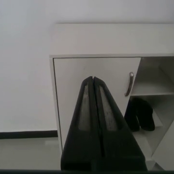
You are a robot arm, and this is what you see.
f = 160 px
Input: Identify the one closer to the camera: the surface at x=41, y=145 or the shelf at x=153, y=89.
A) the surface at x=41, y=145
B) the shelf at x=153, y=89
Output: B)
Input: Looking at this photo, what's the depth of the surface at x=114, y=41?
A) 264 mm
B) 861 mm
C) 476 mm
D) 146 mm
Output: C)
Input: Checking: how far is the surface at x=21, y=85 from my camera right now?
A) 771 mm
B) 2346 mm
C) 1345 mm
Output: A)
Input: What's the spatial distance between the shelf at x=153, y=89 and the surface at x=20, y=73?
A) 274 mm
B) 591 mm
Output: B)
